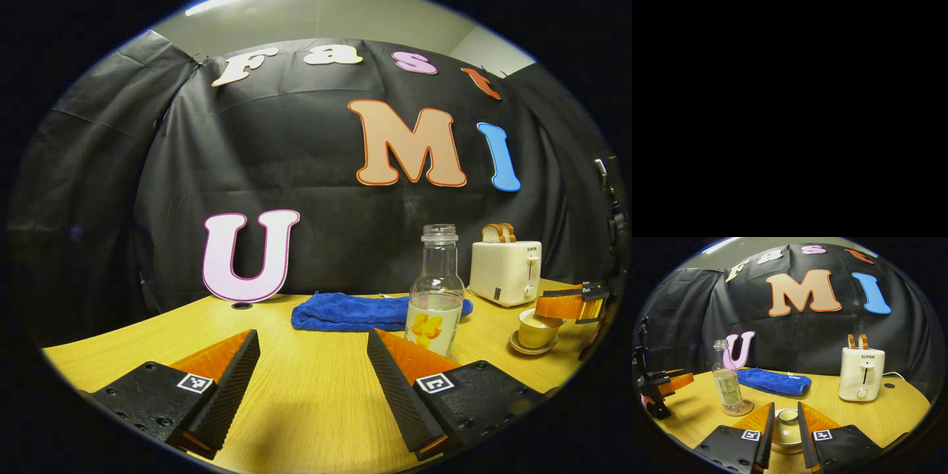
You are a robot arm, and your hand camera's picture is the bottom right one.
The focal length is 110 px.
[request] From the white toaster near x=861, y=373, how far is the spot at pixel x=747, y=387?
[reply] 16.4 inches
[request] Camera distance of the white toaster near x=861, y=373?
[reply] 9.3 inches
[request] Find which of the teacup lid near x=787, y=427 and the round cork coaster near x=748, y=407 lies farther from the camera.
[reply] the round cork coaster
[request] Tell me the distance from the viewpoint to the blue towel near x=773, y=382.
[reply] 14.7 inches
[request] Need the closer of the spot at pixel x=817, y=425 and the spot at pixel x=826, y=363 to the camera.
[reply] the spot at pixel x=817, y=425
